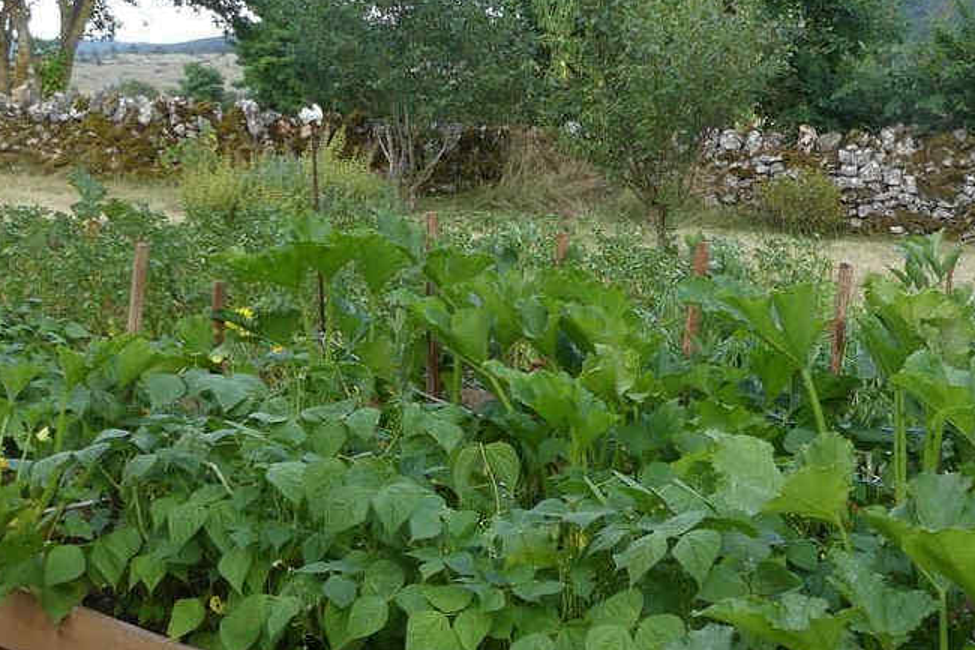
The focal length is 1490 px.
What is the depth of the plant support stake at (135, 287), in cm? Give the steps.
Endpoints: (142, 240), (133, 333)
True span ≈ 22.4 cm
Span in the image = √((142 − 133)² + (333 − 240)²) = 93 px
Distance from the camera = focal length × true span ÷ span in the image = 1490 × 22.4 ÷ 93 = 358.9 cm
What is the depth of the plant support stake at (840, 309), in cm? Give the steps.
Endpoints: (846, 262), (838, 371)
True span ≈ 20.5 cm
Span in the image = √((846 − 838)² + (371 − 262)²) = 109 px
Distance from the camera = focal length × true span ÷ span in the image = 1490 × 20.5 ÷ 109 = 280.2 cm
